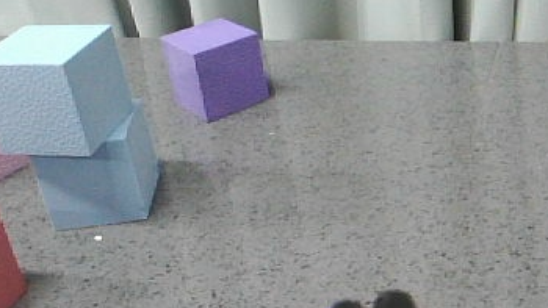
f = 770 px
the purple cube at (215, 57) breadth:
7.6 cm
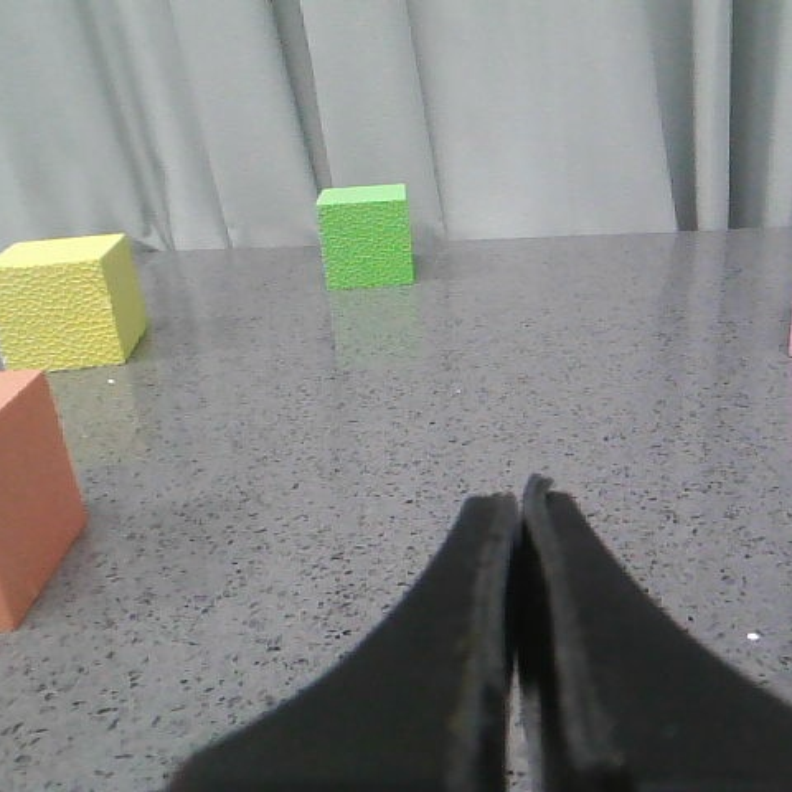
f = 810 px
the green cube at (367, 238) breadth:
5.9 cm
